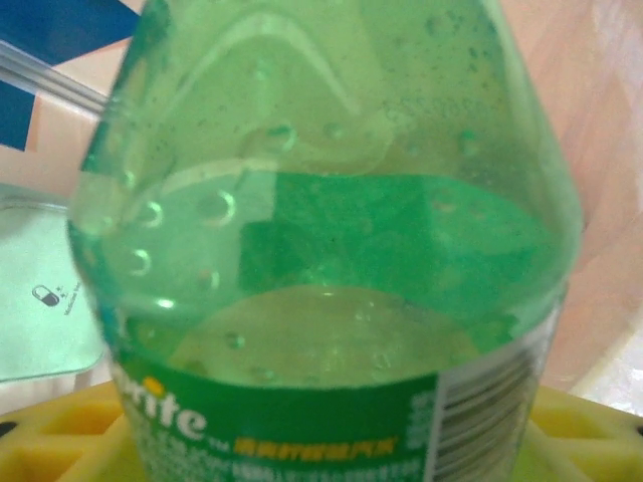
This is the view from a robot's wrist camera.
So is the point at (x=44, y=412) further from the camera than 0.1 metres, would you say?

Nope.

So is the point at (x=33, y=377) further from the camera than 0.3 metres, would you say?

Yep.

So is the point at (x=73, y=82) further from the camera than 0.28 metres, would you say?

Yep.

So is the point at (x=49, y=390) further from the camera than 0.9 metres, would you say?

Nope.

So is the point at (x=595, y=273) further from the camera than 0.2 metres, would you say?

Yep.

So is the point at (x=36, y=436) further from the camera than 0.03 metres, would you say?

Yep.

